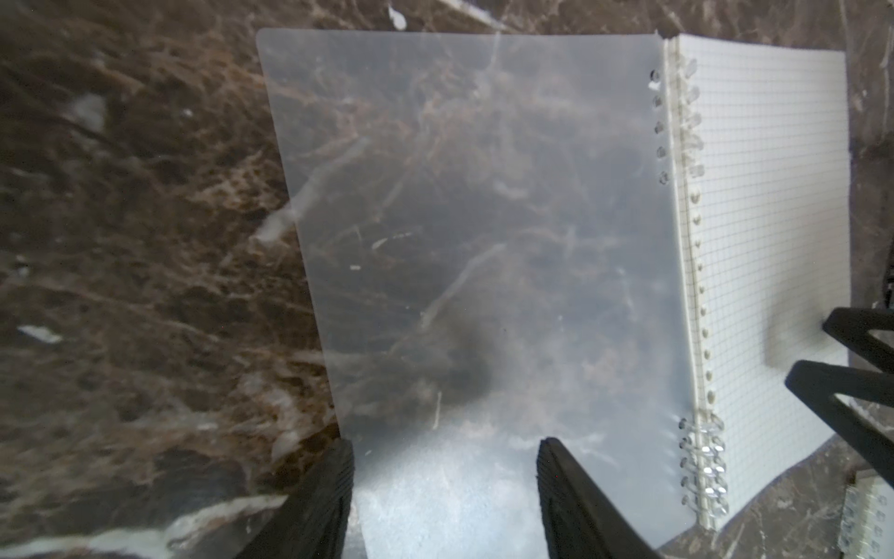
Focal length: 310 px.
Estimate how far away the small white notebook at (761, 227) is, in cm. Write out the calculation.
Real size ≈ 22.1 cm
Endpoints: (753, 44), (773, 478)
Size in pixels = √((773 − 753)² + (478 − 44)²) = 434 px
Depth = focal length × real size / size in pixels = 310 × 22.1 / 434 = 15.8 cm
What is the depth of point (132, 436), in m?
0.08
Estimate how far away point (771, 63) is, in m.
0.16
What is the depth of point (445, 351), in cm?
10.8
